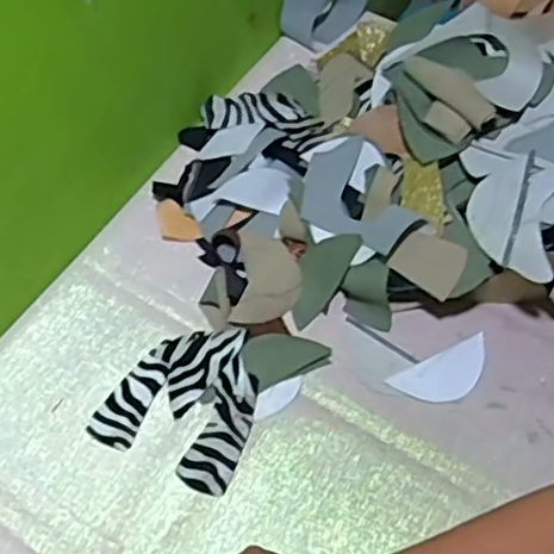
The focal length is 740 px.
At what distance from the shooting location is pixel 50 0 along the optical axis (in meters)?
0.65

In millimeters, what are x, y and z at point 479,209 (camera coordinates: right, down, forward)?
(193, -64, 714)

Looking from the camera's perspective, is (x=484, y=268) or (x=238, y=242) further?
(x=238, y=242)

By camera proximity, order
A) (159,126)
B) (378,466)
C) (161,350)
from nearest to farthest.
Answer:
(378,466) → (161,350) → (159,126)

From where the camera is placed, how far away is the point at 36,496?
694 mm

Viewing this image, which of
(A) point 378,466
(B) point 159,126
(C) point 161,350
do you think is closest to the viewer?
(A) point 378,466

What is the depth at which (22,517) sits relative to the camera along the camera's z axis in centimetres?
68.2

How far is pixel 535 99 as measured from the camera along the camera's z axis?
0.76 metres

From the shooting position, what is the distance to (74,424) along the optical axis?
72.9 centimetres

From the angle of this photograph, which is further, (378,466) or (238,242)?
(238,242)

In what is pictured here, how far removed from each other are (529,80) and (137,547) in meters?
0.60

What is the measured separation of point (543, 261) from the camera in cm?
68.2

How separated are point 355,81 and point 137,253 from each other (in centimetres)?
33.1

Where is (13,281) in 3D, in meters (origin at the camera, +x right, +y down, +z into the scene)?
(-0.282, 0.006, 0.780)

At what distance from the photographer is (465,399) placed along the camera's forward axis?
727 mm

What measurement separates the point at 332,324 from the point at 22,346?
1.088 ft

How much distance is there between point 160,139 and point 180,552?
48.1cm

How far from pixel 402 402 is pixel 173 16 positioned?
1.554 ft

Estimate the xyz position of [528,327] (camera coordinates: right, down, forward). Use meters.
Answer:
(0.257, 0.052, 0.763)

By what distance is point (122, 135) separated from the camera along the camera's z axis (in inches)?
32.36

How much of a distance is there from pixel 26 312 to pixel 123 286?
4.27 inches

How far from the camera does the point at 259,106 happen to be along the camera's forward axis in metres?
0.91

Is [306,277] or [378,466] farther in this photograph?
[306,277]
